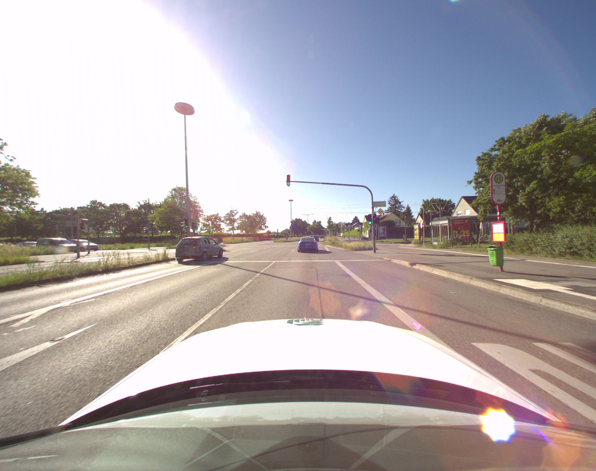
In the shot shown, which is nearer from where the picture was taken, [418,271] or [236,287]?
[236,287]

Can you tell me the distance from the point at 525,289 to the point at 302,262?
29.1 ft

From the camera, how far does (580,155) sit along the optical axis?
32.9ft

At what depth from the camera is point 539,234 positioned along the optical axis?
11.9m

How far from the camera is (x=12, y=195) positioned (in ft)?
70.6

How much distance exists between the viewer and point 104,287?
22.4 ft

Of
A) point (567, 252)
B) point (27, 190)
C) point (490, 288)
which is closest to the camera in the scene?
point (490, 288)

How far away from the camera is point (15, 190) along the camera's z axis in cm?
2117

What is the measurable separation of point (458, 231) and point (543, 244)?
8.14 meters

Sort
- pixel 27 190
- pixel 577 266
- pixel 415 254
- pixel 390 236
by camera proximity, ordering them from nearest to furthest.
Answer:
pixel 577 266, pixel 415 254, pixel 27 190, pixel 390 236

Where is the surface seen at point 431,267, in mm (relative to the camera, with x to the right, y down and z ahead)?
(5220, 1321, 8972)

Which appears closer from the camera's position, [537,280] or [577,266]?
[537,280]

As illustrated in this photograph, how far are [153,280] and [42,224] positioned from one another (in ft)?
268

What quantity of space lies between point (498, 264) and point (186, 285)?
12.3 meters

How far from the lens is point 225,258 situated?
49.1 ft

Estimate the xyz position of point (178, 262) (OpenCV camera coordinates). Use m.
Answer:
(-7.26, 1.66, 13.09)

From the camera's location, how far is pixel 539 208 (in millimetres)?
13889

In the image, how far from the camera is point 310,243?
62.9 feet

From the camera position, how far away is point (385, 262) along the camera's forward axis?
476 inches

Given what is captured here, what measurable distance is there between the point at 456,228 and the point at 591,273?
44.1 ft

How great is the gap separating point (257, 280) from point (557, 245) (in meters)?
14.5

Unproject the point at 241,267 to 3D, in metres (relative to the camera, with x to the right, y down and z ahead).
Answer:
(-2.90, 1.56, 10.68)

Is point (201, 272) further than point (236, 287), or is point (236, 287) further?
point (201, 272)
